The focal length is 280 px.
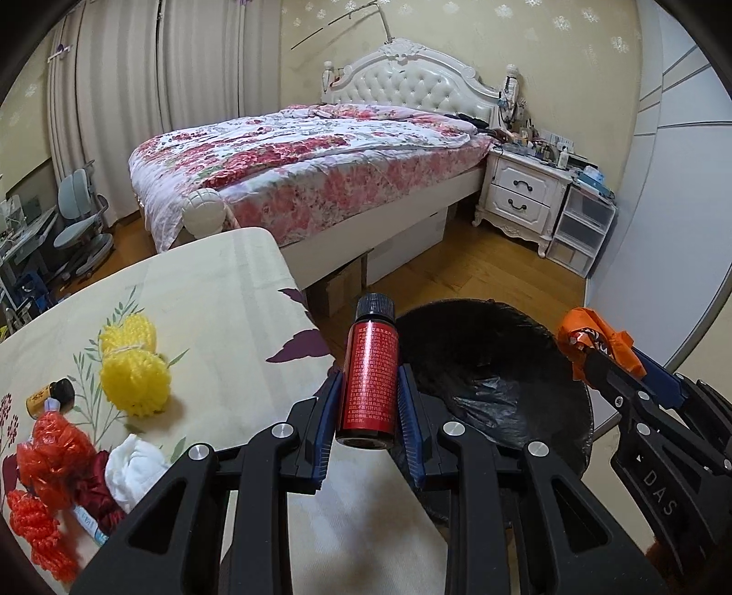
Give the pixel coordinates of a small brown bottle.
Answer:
(43, 395)

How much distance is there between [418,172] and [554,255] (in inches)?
44.15

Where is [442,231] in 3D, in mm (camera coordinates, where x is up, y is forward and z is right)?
(431, 1512, 424)

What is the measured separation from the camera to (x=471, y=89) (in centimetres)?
147.1

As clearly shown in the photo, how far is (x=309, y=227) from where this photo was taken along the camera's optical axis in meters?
0.73

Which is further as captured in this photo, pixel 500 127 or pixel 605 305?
pixel 500 127

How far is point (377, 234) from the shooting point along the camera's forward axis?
3.306 feet

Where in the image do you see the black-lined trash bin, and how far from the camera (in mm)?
[494, 366], 371 mm

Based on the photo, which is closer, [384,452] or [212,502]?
[212,502]

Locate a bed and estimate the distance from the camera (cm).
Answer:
[311,156], 67.3 cm

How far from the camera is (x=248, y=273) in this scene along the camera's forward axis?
0.873 ft

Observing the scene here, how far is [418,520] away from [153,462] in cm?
14.9

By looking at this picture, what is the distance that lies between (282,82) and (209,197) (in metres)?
3.06

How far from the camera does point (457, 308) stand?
345 millimetres

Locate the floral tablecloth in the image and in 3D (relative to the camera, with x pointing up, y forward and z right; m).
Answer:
[220, 293], at (0.013, 0.241, -0.140)

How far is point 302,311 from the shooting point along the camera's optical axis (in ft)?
0.77

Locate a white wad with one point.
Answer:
(133, 467)

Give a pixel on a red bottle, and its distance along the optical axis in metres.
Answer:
(369, 380), 0.104 metres

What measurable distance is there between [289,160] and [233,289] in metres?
0.53

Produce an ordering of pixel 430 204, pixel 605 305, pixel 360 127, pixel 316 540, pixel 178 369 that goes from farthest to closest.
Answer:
1. pixel 430 204
2. pixel 360 127
3. pixel 605 305
4. pixel 178 369
5. pixel 316 540

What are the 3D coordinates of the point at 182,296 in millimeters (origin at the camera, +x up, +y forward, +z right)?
(11, 235, -183)

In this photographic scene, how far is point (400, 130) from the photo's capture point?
1.08m

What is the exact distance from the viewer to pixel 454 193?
4.426 ft
